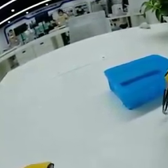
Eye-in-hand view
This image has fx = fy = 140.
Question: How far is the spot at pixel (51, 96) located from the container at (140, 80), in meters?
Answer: 0.281 m

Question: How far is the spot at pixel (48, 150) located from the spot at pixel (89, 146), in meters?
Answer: 0.092 m

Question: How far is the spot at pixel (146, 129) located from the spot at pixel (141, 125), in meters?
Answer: 0.016 m

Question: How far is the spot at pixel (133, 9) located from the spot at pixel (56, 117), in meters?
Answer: 3.242 m

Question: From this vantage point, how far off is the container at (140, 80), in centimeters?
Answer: 36.1 cm

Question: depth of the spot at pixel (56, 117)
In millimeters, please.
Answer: 350 mm

